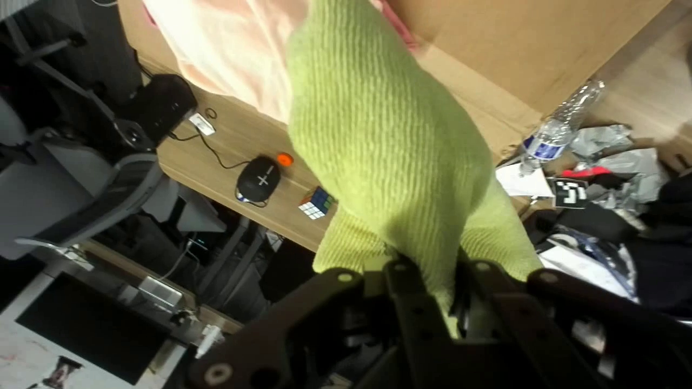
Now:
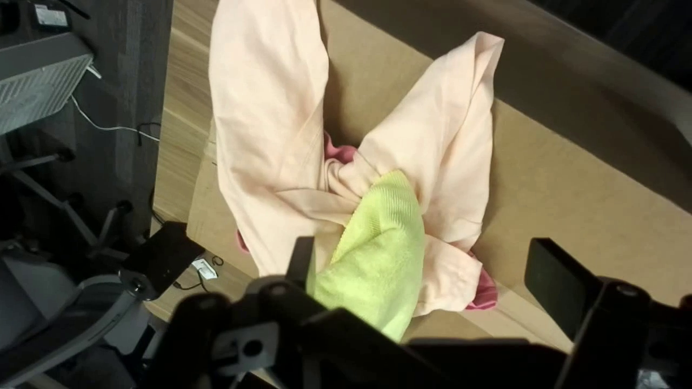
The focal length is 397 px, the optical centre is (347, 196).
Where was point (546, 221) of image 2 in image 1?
out of view
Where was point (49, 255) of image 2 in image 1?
[83, 140]
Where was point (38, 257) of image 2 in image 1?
[74, 142]
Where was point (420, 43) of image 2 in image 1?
out of view
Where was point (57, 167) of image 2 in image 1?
[73, 54]
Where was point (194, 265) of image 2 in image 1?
[191, 120]
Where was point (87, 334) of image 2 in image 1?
[125, 204]
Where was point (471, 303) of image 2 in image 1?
hidden
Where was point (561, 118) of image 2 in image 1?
out of view
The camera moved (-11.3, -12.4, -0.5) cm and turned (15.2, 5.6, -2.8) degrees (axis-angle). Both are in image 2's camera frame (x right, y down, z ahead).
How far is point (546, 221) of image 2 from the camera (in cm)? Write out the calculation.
Match in image 1: out of view, so can't triangulate
Depth ≈ 32.9 cm
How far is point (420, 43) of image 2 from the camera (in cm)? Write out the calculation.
Match in image 1: out of view, so can't triangulate
Depth ≈ 29.6 cm
